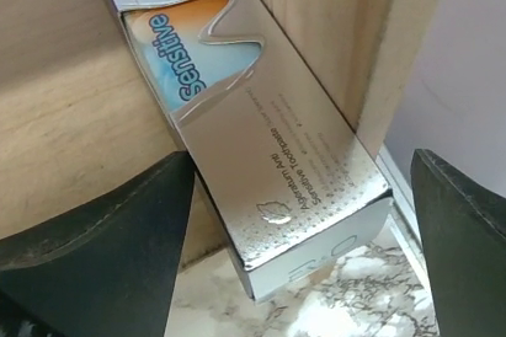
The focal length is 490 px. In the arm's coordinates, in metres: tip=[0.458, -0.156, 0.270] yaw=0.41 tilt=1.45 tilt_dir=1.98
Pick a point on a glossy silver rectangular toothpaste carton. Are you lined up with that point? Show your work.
Glossy silver rectangular toothpaste carton: pixel (299, 194)
Where the gripper would land if it went straight down: (301, 162)
Gap right in the picture ≈ 0.000 m
Gap up in the picture ≈ -0.011 m
Picture right, in the arm's axes = (cos(yaw), sin(yaw)) = (cos(0.41), sin(0.41)) = (0.917, 0.399)
Picture up, in the arm's axes = (-sin(yaw), cos(yaw)) = (-0.399, 0.917)
Move = gap right * picture right + gap up * picture up = 0.000 * (0.917, 0.399) + (-0.011) * (-0.399, 0.917) = (0.004, -0.010) m
Target = tip + move = (0.458, -0.156) + (0.004, -0.010) = (0.462, -0.166) m
Distance to move = sqrt(0.004^2 + (-0.010)^2) = 0.011 m
Lined up (within 0.02 m)? 0.011 < 0.02, so yes
